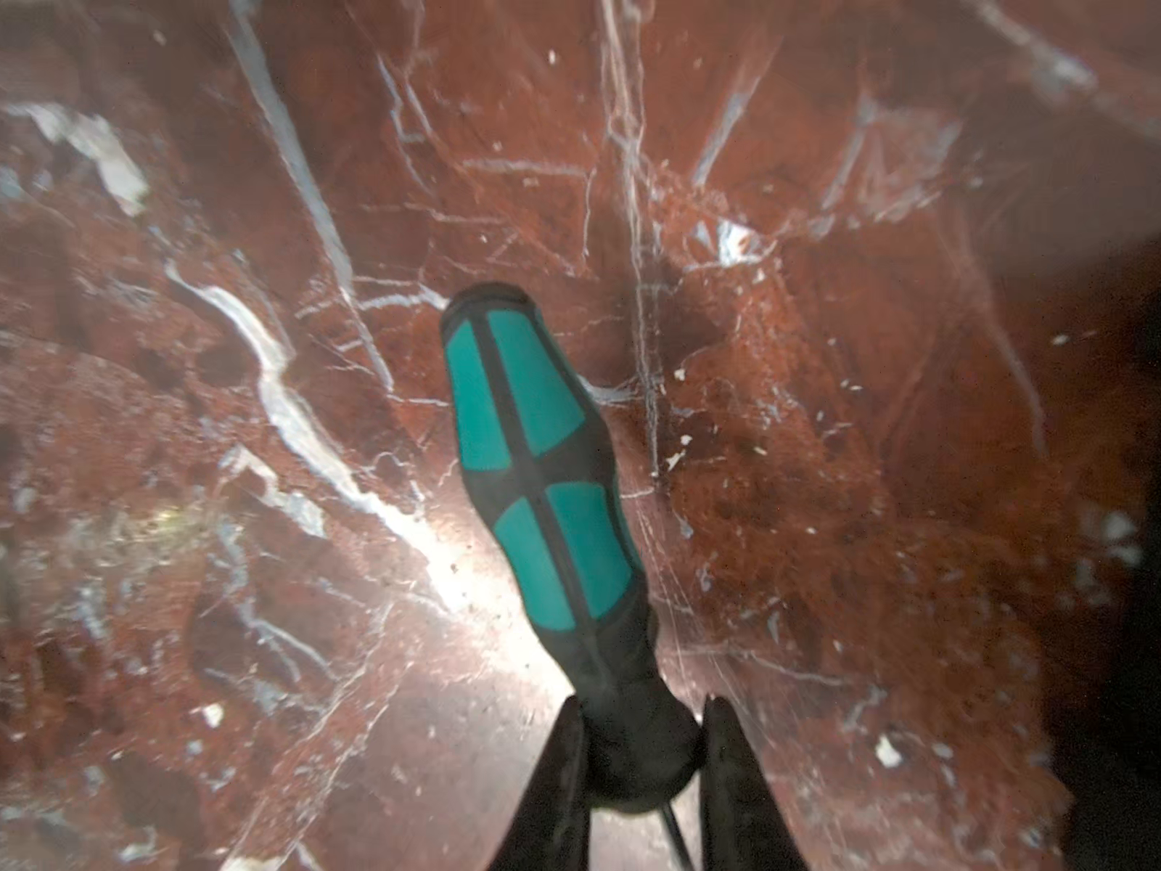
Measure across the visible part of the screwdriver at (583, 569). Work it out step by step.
Physical span ≈ 2.0 cm
Edge pixels: (519, 589), (636, 553)
Span in pixels = √((636 - 519)² + (589 - 553)²) = 122 px
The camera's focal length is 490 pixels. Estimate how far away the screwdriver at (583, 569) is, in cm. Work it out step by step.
Distance from the camera = focal length · physical span / span in pixels = 490 · 2.0 / 122 = 8.0 cm
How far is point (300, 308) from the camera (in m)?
0.138
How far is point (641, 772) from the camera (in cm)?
7.9
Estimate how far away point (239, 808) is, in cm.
14.7
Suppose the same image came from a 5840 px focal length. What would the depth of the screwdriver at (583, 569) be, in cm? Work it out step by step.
Distance from the camera = focal length · physical span / span in pixels = 5840 · 2.0 / 122 = 95.7 cm
